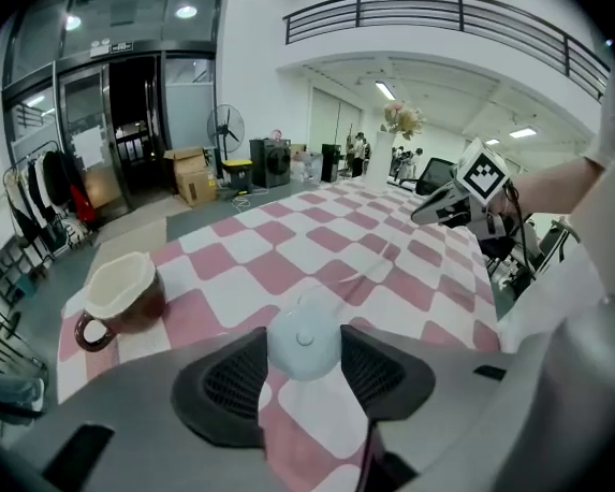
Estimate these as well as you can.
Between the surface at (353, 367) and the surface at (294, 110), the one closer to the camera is the surface at (353, 367).
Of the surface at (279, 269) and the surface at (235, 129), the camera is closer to the surface at (279, 269).
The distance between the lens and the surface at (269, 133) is 2847 mm.
